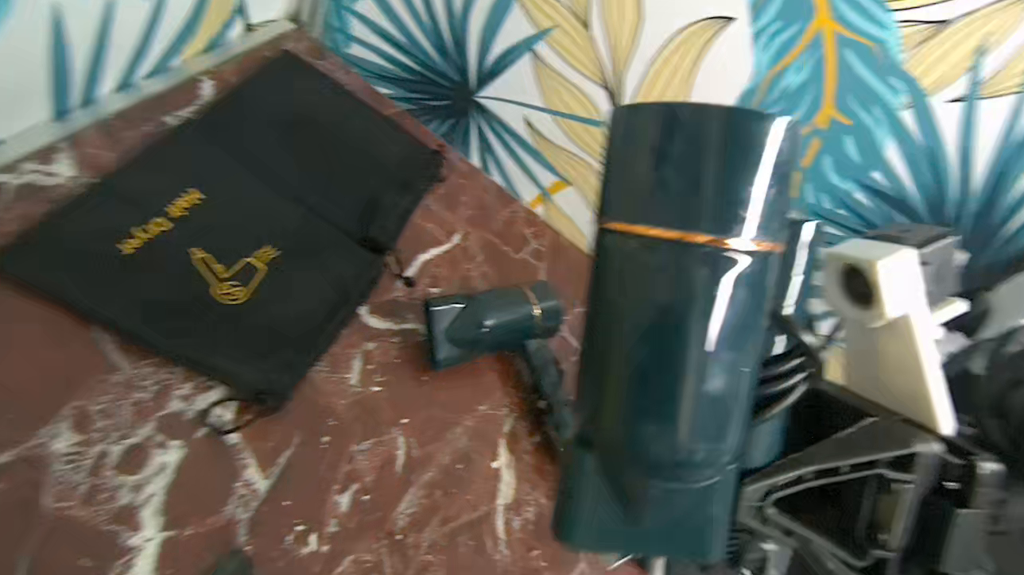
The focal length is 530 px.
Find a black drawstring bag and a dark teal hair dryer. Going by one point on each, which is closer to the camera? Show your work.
Black drawstring bag: at (223, 248), depth ≈ 51.3 cm
Dark teal hair dryer: at (700, 162), depth ≈ 16.7 cm
Depths: 16.7 < 51.3
Answer: dark teal hair dryer
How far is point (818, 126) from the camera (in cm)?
64.8
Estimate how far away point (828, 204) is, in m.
0.700
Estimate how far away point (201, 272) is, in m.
0.492
